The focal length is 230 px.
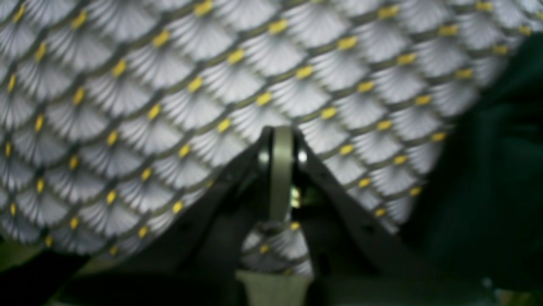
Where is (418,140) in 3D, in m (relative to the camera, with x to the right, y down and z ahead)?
(0.091, -0.010, 0.146)

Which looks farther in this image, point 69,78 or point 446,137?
point 446,137

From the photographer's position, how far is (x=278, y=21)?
12.0cm

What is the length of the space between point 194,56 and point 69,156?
0.301 feet

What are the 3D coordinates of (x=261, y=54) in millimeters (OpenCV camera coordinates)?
(-8, -54, 124)

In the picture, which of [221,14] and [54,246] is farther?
[54,246]

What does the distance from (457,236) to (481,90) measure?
0.317 ft

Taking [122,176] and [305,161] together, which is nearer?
[305,161]

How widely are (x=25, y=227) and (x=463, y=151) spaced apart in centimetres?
27.7

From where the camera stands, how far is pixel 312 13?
0.12m

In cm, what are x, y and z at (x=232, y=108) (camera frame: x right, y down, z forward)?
(-2.5, -2.7, 13.0)

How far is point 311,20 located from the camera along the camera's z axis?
12.1 centimetres

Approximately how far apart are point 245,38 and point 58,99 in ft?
0.34

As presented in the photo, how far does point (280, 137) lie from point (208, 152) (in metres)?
0.06

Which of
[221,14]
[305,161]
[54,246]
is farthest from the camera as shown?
[54,246]

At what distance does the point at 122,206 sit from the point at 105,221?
0.050 feet

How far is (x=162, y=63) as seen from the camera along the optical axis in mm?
121

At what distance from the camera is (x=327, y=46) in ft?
0.41

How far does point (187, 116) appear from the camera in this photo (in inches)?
5.11

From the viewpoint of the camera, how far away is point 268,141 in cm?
10.2

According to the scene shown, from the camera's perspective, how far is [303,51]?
12.5 cm

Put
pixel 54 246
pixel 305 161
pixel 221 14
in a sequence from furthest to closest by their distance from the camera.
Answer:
pixel 54 246
pixel 221 14
pixel 305 161

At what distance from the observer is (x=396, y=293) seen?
0.129ft
